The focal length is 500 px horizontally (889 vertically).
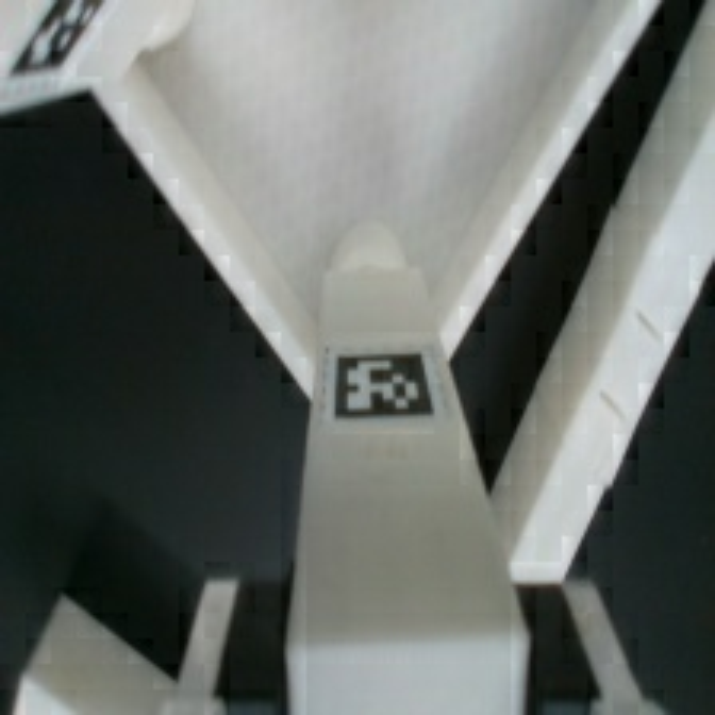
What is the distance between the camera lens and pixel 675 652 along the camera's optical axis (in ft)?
0.792

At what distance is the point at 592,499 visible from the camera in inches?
7.45

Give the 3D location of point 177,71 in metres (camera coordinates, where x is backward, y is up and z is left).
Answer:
(-0.183, 0.057, 0.067)

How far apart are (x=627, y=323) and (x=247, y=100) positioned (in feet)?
0.470

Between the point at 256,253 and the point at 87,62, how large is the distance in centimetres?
7.4

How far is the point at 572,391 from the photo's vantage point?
19.0 centimetres

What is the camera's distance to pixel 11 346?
8.08 inches

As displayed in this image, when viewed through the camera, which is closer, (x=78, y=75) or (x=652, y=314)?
(x=78, y=75)

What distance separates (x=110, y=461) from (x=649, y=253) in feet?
0.706

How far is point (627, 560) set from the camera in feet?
0.756

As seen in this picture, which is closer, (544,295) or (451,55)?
(451,55)

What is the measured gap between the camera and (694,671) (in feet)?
0.800

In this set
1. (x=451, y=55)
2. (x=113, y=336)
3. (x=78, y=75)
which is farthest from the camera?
(x=113, y=336)

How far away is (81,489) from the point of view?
0.219m

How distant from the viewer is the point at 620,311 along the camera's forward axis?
0.584 feet

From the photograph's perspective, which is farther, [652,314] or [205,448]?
[205,448]

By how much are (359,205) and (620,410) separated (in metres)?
0.105

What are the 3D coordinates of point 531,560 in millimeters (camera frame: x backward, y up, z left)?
(-194, -45, -65)

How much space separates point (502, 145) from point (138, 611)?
0.194 metres

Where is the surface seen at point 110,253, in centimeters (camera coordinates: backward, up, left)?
(-19.9, 2.2, 9.9)

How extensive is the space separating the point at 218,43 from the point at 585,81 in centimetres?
12.5

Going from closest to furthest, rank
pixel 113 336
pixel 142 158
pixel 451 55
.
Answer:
pixel 142 158, pixel 451 55, pixel 113 336

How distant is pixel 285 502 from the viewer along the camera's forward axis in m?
0.222
